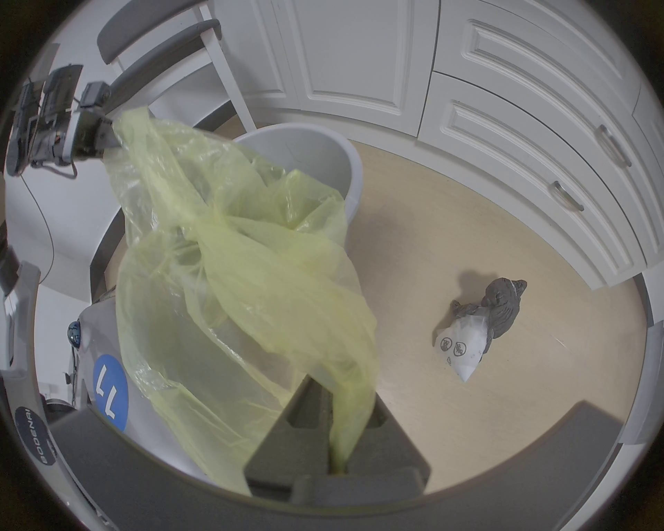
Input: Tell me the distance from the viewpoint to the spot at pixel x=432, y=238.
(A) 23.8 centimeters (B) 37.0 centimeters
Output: B
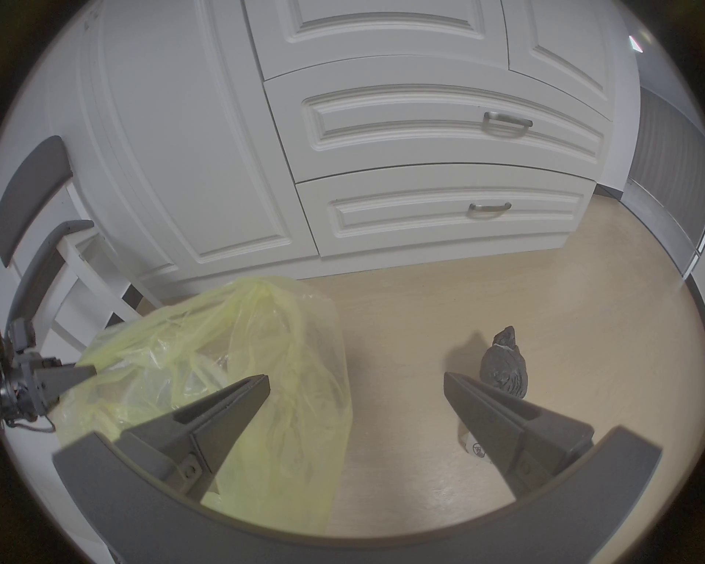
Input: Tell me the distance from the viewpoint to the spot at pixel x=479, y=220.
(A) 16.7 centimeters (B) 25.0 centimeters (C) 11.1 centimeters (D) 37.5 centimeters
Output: D
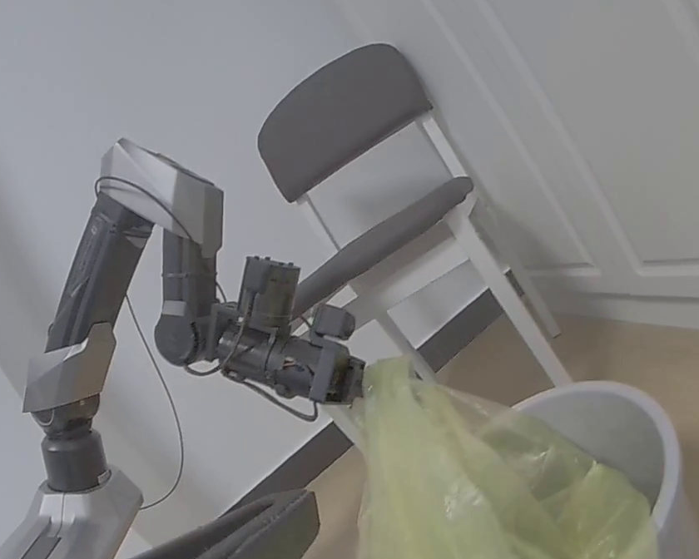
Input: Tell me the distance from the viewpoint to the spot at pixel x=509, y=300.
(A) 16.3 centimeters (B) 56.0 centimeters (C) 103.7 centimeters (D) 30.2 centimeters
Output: B
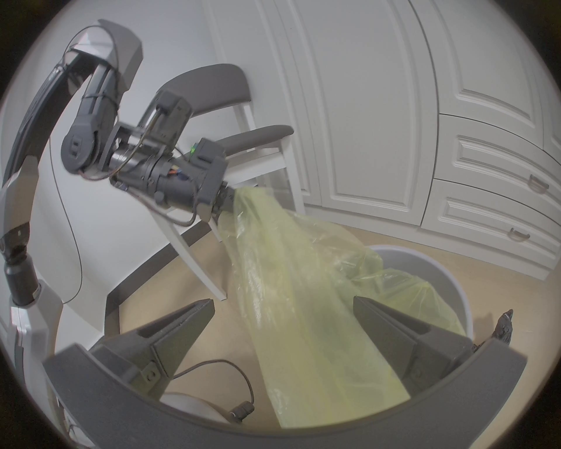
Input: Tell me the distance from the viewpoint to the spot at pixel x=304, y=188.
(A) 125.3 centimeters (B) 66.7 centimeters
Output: B
